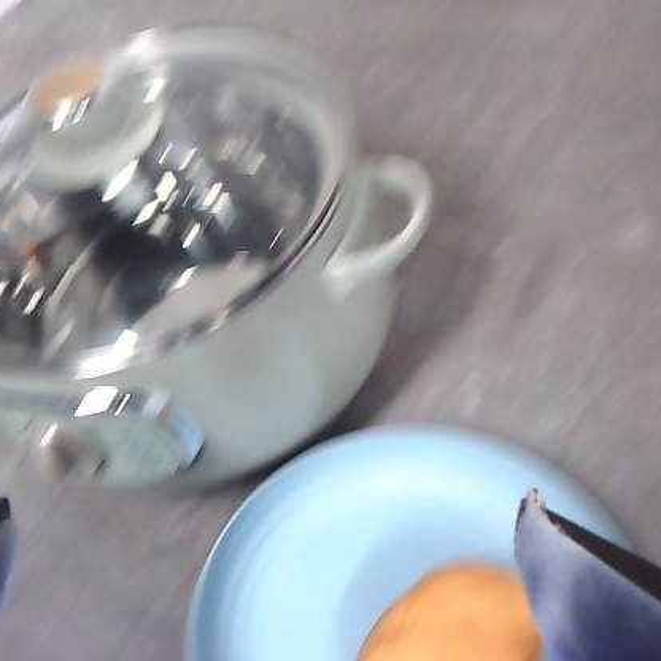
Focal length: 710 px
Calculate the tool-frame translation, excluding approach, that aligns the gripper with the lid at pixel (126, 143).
6.7 centimetres left and 5.4 centimetres up
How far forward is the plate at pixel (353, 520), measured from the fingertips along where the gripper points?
20.3 centimetres
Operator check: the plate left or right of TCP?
right
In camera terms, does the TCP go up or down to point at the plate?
down
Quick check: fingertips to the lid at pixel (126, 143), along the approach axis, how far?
24.2 centimetres
